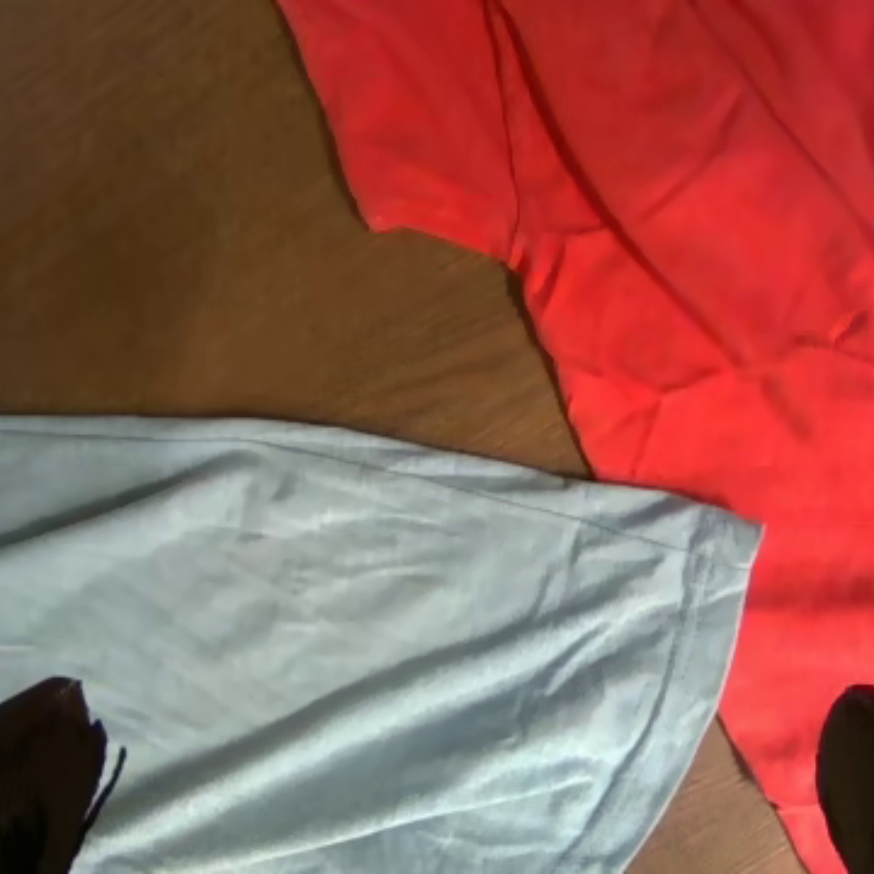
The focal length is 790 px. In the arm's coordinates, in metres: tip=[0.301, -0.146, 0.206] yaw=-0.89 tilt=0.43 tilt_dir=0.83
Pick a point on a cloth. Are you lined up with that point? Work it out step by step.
Cloth: at (860, 217)
Going straight down, the gripper lands at: (495, 522)
Error right in the image ≈ 0.132 m
Error up in the image ≈ 0.115 m
Image right, in the arm's axes = (cos(yaw), sin(yaw)) = (cos(-0.89), sin(-0.89)) = (0.629, -0.777)
Image up, in the arm's axes = (-sin(yaw), cos(yaw)) = (0.777, 0.629)
Move = error right × image right + error up × image up = 0.132 × (0.629, -0.777) + 0.115 × (0.777, 0.629) = (0.172, -0.030) m
New position = tip + move = (0.301, -0.146) + (0.172, -0.030) = (0.473, -0.176) m
Length of the move = √(0.172² + (-0.030)²) = 0.175 m
Lined up (within 0.02 m)? 0.175 ≥ 0.02, so no
